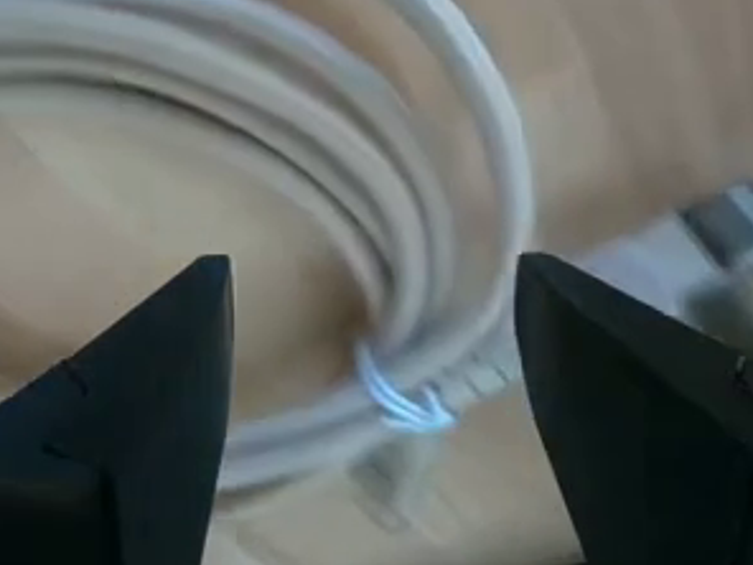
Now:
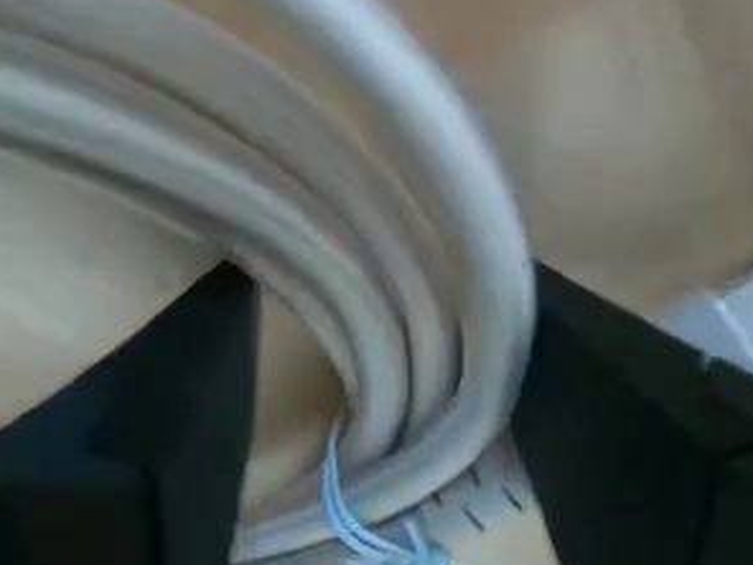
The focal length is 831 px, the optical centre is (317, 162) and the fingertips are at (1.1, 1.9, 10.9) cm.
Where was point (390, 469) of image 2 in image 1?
[412, 356]
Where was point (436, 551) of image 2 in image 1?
[446, 409]
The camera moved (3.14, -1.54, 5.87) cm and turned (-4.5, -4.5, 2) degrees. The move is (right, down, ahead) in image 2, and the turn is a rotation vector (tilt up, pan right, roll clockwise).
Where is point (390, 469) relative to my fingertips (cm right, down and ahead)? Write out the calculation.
Match in image 1: (412, 356)
Lens distortion: small
With the camera's turn undone = (412, 356) rotated by (4.5, 4.5, -2) degrees = (483, 286)
Parallax in y = 286 - 469 = -183 px
Pixels from centre = 286 - 162 = 124 px
Depth = (focal length * move down - pixels from centre * move ahead) / parallax = (831 * (-1.54) - 124 * 5.87) / (-183) = (-1279.74 - 727.88) / (-183) = -2007.62 / (-183) = 11.0 cm
Right of the camera = (x - centre x) * depth / focal length = (390 - 317) * 11.0 / 831 = 1.0 cm
Down from the camera = (y - centre y) * depth / focal length = (469 - 162) * 11.0 / 831 = 4.1 cm
Offset = (right, down, depth) - fingertips = (1.0, 4.1, 11.0) - (1.1, 1.9, 10.9) = (-0.1, 2.2, 0.1) cm
Would the fingertips close on that exact spot? no
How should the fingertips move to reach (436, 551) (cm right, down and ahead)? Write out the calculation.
Match in image 1: (446, 409)
Lens distortion: small
With the camera's turn undone = (446, 409) rotated by (4.5, 4.5, -2) degrees = (518, 337)
Parallax in y = 337 - 551 = -214 px
Pixels from centre = 337 - 162 = 175 px
Depth = (focal length * move down - pixels from centre * move ahead) / parallax = (831 * (-1.54) - 175 * 5.87) / (-214) = (-1279.74 - 1027.25) / (-214) = -2306.99 / (-214) = 10.8 cm
Right of the camera = (x - centre x) * depth / focal length = (436 - 317) * 10.8 / 831 = 1.5 cm
Down from the camera = (y - centre y) * depth / focal length = (551 - 162) * 10.8 / 831 = 5.1 cm
Offset = (right, down, depth) - fingertips = (1.5, 5.1, 10.8) - (1.1, 1.9, 10.9) = (0.4, 3.2, -0.1) cm
Would the fingertips close on that exact spot? no
